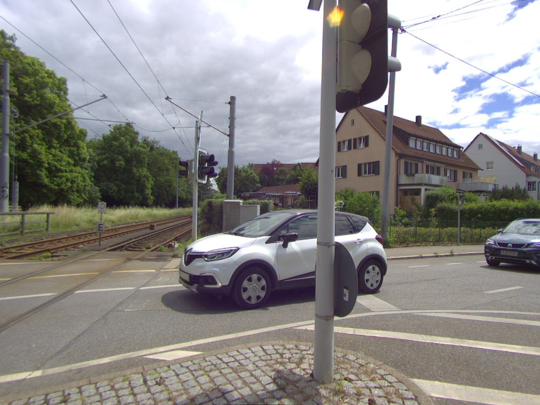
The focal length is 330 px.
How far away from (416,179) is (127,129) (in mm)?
60823

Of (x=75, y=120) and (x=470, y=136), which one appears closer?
(x=75, y=120)

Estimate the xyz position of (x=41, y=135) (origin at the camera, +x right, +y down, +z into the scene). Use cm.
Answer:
(-2171, -611, 3103)

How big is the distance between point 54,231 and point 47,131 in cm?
2240

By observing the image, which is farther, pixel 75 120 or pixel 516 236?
pixel 75 120

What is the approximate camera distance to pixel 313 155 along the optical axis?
2.70 m

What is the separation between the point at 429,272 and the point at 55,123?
35714 millimetres

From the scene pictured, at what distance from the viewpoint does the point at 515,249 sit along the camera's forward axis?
1042cm

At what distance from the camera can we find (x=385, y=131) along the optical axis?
50.0 feet

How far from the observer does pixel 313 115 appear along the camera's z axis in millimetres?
2688

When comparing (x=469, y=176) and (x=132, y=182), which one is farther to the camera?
(x=132, y=182)

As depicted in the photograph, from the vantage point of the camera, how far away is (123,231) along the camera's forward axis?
15.9 meters

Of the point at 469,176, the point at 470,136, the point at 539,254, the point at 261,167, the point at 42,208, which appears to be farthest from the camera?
the point at 261,167

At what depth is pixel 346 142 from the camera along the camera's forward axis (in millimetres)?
36351

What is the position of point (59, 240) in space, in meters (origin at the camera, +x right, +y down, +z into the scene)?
(-7.64, 1.32, 11.86)

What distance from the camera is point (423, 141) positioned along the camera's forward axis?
3634 centimetres

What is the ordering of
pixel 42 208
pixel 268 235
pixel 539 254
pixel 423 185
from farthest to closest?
pixel 423 185, pixel 42 208, pixel 539 254, pixel 268 235

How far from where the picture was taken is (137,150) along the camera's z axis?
225ft

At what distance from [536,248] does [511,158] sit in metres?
47.3

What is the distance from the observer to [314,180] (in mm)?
2722

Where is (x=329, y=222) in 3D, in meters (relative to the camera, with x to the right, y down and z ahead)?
(0.48, 0.16, 2.71)

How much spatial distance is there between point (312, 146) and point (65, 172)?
36.2 meters

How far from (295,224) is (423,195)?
86.2 ft
